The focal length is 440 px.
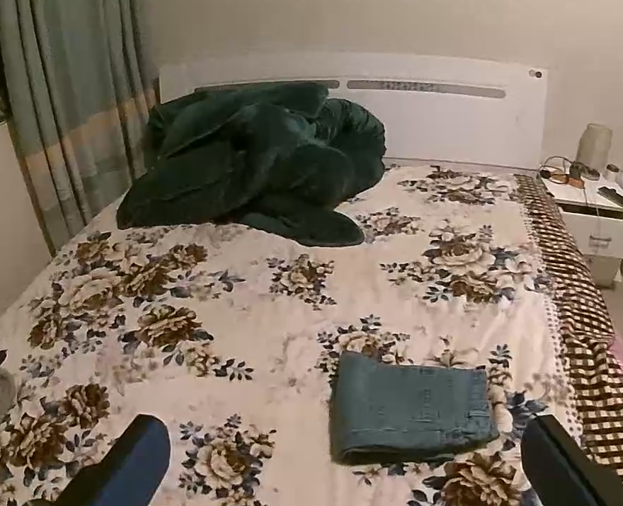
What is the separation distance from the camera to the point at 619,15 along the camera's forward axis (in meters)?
1.434

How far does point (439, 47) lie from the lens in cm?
174.8

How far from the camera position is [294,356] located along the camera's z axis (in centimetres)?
94.3

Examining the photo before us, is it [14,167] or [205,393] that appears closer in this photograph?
[205,393]

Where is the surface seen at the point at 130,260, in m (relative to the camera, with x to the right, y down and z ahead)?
(-0.586, 0.017, 1.317)

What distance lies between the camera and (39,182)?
1462 mm

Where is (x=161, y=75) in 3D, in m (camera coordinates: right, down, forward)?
(-0.797, -0.943, 2.051)

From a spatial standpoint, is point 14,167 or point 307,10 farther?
point 307,10

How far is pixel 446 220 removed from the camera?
1421 millimetres

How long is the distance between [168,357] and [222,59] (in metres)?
1.559

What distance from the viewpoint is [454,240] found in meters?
1.310

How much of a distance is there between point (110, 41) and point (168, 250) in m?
1.145

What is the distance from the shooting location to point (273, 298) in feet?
3.657

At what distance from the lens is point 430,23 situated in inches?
67.01

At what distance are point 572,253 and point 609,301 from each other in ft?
2.730

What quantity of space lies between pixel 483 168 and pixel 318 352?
136.0cm

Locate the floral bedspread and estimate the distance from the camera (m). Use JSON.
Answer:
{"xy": [269, 306], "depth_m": 1.092}

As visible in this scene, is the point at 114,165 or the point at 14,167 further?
the point at 114,165
